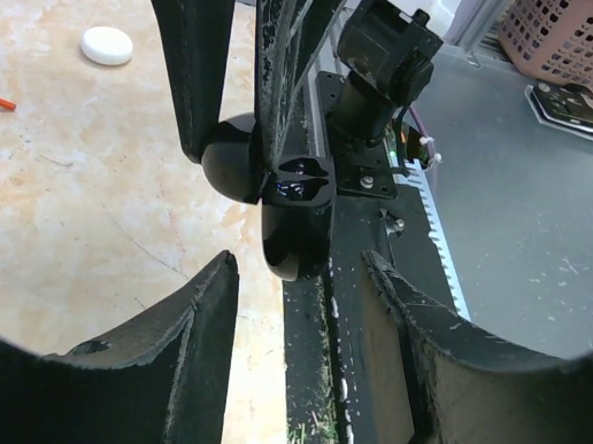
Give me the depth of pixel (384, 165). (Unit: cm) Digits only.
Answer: 47.7
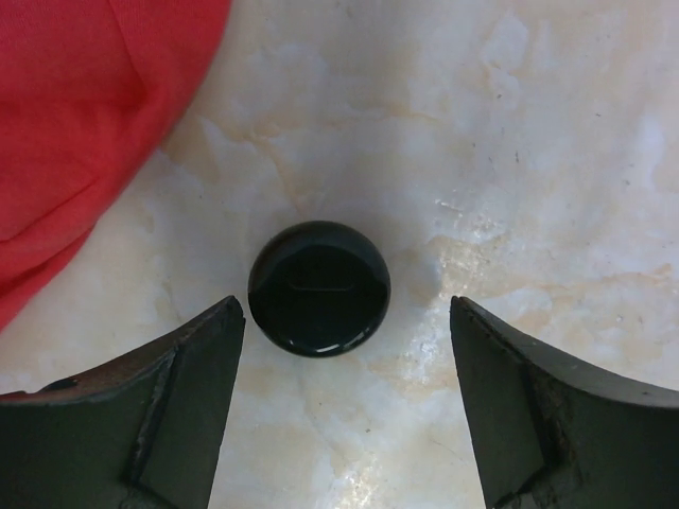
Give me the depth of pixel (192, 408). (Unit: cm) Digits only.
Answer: 9.8
